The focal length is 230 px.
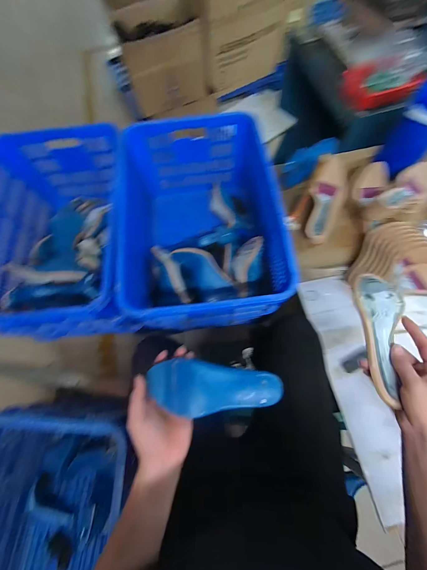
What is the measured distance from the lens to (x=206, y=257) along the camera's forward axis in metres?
0.714

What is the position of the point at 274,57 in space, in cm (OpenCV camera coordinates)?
(48.1, -179.0, 183.8)

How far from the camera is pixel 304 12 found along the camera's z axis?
183.5 centimetres

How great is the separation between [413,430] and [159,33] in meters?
2.036

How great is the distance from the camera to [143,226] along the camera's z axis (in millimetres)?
938

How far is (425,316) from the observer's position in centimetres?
62.1

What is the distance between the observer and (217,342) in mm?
1281

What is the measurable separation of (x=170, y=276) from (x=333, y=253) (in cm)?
52.2

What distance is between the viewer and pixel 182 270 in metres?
0.729

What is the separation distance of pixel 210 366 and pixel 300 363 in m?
0.309

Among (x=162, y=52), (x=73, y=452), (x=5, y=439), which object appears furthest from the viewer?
(x=162, y=52)

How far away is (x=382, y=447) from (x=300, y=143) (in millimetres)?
1328

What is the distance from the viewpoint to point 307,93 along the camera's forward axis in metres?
1.109

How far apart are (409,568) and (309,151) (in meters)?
0.907

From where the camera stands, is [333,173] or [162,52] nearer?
[333,173]

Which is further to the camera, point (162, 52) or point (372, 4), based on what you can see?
point (162, 52)

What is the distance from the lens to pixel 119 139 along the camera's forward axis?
72.4 centimetres

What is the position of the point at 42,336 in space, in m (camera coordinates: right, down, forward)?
(-0.558, 0.169, 0.761)

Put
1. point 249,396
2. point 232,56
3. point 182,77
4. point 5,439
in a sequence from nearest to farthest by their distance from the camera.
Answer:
1. point 249,396
2. point 5,439
3. point 182,77
4. point 232,56

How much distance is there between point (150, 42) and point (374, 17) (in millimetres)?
1133

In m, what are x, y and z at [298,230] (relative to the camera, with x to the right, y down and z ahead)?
(0.256, -0.164, 0.700)

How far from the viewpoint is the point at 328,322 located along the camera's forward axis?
67.4 centimetres

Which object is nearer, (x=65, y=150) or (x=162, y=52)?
(x=65, y=150)
